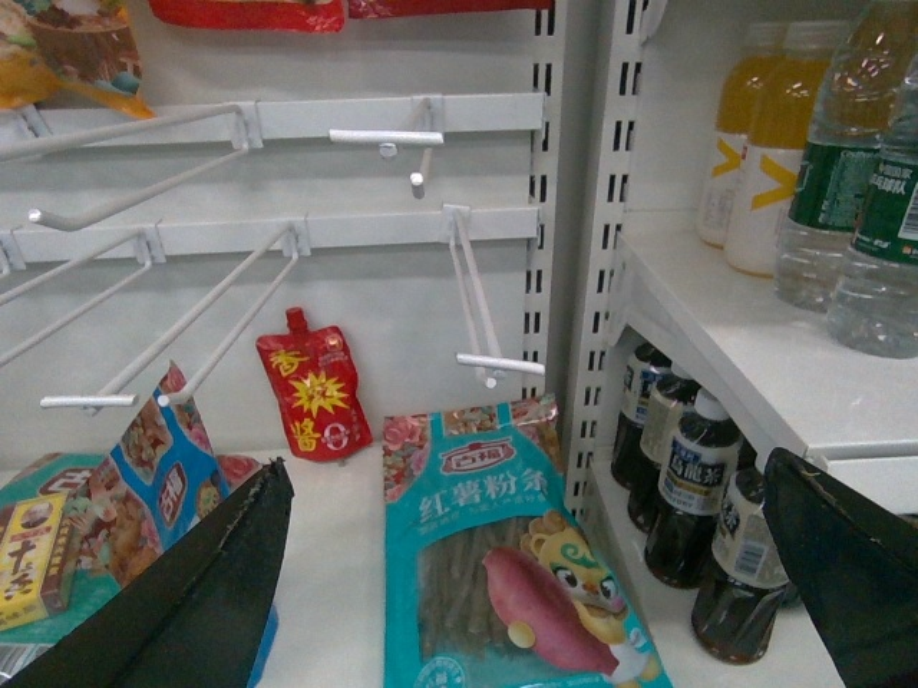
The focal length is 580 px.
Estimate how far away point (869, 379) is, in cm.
33.8
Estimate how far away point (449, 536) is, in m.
0.506
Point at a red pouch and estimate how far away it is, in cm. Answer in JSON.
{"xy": [313, 386], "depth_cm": 61.6}
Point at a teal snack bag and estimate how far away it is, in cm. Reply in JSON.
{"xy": [495, 574], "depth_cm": 45.6}
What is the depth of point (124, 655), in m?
0.060
